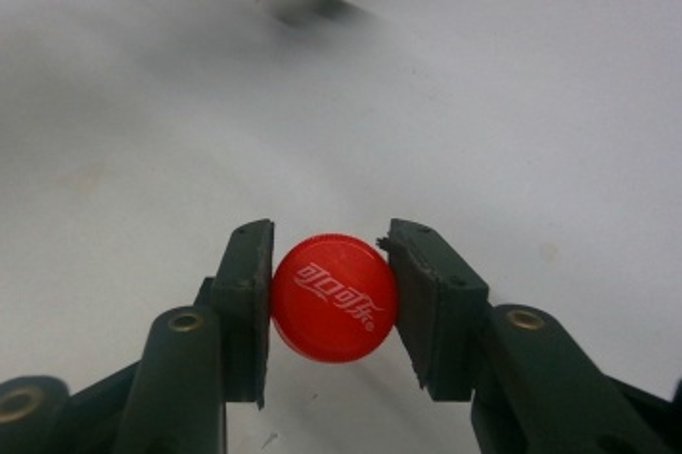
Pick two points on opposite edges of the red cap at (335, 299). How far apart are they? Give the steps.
True size ~ 2.6 cm
Edge pixels: (335, 234), (335, 363)
Size in the image = 363 - 234 = 129 px
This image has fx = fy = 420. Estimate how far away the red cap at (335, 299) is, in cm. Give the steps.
Depth = focal length * true size / size in the image = 420 * 2.6 / 129 = 8.5 cm
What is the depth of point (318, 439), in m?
0.12
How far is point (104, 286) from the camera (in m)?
0.16
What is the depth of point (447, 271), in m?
0.08
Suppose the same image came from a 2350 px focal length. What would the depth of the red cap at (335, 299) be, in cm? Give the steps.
Depth = focal length * true size / size in the image = 2350 * 2.6 / 129 = 47.4 cm
